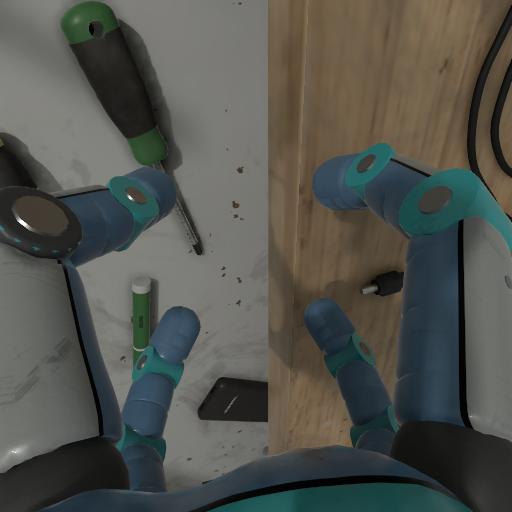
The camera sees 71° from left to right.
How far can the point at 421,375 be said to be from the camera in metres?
0.048

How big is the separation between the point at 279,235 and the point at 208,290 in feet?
0.610

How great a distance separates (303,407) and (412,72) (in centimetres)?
23.4

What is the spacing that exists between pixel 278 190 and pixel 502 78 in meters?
0.126

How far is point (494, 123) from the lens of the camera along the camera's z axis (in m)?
0.193

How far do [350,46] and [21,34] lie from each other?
203 millimetres

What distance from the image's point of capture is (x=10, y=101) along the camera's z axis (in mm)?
235

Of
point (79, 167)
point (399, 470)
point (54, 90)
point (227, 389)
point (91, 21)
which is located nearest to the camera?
point (399, 470)

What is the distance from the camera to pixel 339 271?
0.700ft

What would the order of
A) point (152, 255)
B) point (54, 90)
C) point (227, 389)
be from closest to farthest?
point (54, 90), point (152, 255), point (227, 389)

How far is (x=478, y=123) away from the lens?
19.3 centimetres

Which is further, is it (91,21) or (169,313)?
(91,21)

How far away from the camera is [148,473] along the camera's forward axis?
9.6 centimetres

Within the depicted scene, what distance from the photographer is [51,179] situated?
268 millimetres

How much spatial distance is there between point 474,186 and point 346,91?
11.3 cm

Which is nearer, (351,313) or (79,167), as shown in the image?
(351,313)

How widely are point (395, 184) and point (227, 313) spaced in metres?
0.344

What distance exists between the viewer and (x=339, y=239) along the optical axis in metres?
0.200

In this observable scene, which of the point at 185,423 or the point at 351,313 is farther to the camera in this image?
the point at 185,423

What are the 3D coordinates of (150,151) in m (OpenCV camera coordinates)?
(-0.076, -0.075, 0.260)

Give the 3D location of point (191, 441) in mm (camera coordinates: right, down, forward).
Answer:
(-91, 261, 507)

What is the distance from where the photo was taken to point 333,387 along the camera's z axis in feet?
0.918

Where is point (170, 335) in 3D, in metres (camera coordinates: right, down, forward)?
(-0.031, 0.029, 0.131)
